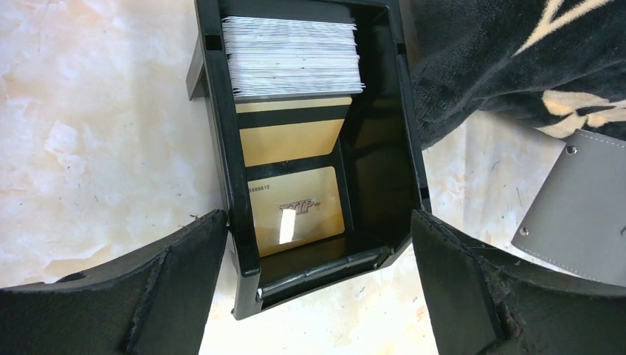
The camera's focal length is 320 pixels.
1. If the grey card holder at column 570, row 233 were pushed sideways toward the image's nearest edge, would it go right or left?
right
2. Splitting the image down the middle and listing items per half, on which half's list, right or left, does the grey card holder at column 570, row 233 not appear?
left
